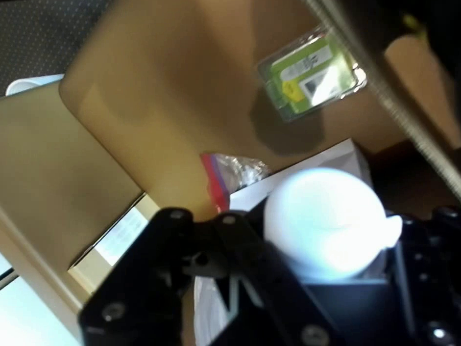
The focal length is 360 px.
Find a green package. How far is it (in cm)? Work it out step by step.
Pixel: (310, 73)
Opposite edges: (291, 42), (327, 102)
Size in the image = sqrt((327 - 291)**2 + (102 - 42)**2) = 70 px
Actual size ~ 9.4 cm
Distance from the camera = focal length * actual size / size in the image = 360 * 9.4 / 70 = 48.3 cm
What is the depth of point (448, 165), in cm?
26.8
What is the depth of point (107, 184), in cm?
77.1
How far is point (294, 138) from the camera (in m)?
0.557
